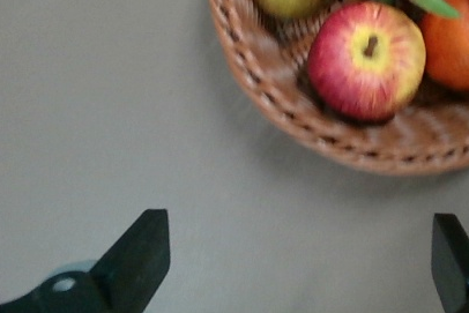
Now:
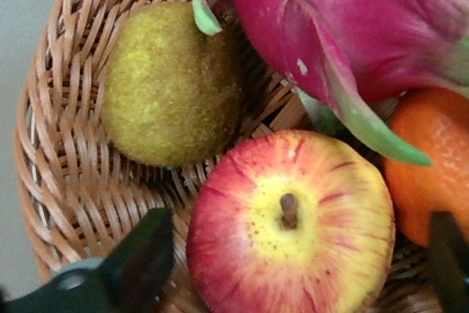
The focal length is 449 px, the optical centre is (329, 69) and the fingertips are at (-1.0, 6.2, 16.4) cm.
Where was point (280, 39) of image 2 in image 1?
out of view
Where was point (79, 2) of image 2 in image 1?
out of view
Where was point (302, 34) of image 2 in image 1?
out of view
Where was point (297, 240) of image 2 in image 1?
[377, 60]
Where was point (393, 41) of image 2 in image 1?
out of view
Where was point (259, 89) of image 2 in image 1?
out of view
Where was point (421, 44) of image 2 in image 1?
out of view
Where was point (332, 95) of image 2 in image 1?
out of view
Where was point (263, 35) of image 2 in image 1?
out of view
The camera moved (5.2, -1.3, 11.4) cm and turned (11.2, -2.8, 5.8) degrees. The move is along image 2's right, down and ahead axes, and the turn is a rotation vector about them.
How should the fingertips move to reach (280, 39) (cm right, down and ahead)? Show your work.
Match in image 1: out of view, so can't triangulate
Estimated depth ≈ 15.3 cm
Right of the camera = (x - centre x) · depth / focal length = (280 - 329) · 15.3 / 449 = -1.7 cm
Down from the camera = (y - centre y) · depth / focal length = (39 - 69) · 15.3 / 449 = -1.0 cm
Offset = (right, down, depth) - fingertips = (-1.7, -1.0, 15.3) - (-1.0, 6.2, 16.4) = (-0.7, -7.2, -1.1) cm
Between the fingers? no
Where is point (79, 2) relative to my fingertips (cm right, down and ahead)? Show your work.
Match in image 1: out of view, so can't triangulate
Estimated depth ≈ 18.6 cm
Right of the camera = (x - centre x) · depth / focal length = (79 - 329) · 18.6 / 449 = -10.4 cm
Down from the camera = (y - centre y) · depth / focal length = (2 - 69) · 18.6 / 449 = -2.8 cm
Offset = (right, down, depth) - fingertips = (-10.4, -2.8, 18.6) - (-1.0, 6.2, 16.4) = (-9.4, -9.0, 2.2) cm
Between the fingers? no
